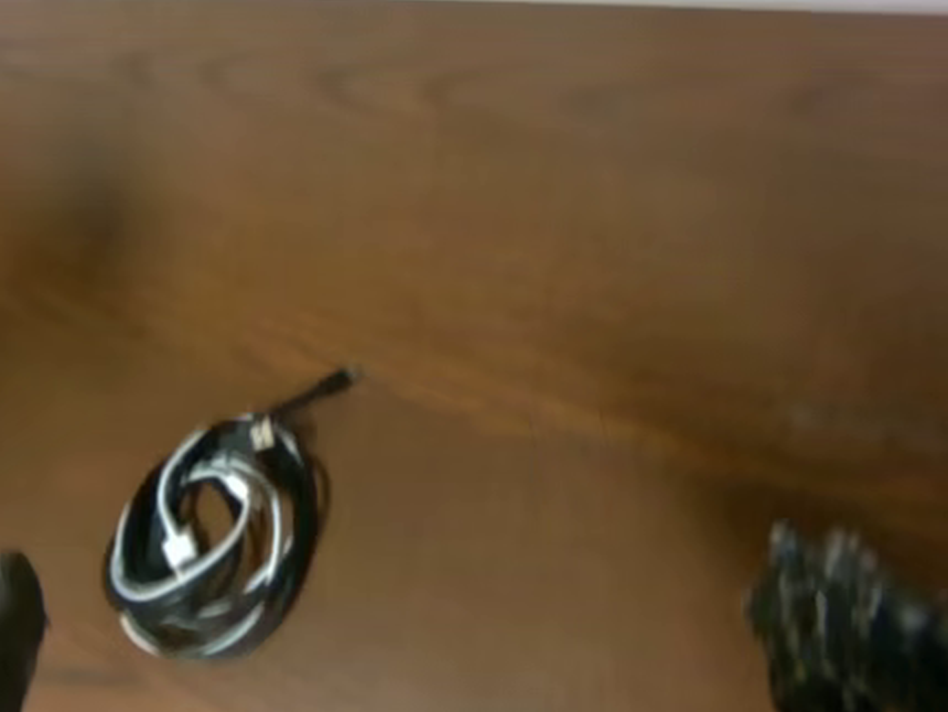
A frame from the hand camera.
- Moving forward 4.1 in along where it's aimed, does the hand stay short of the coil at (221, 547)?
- Yes.
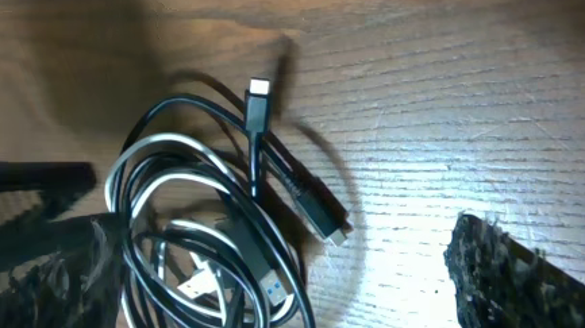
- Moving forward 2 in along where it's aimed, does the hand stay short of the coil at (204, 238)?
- Yes.
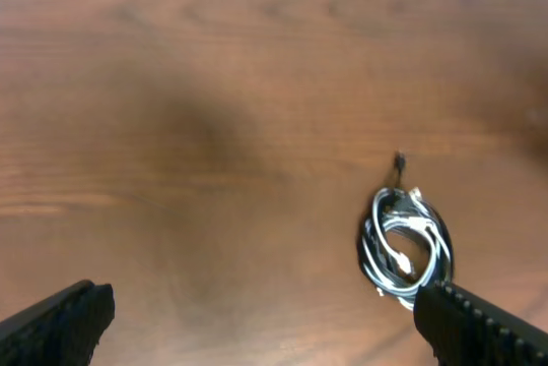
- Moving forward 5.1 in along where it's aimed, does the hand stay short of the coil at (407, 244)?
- Yes.
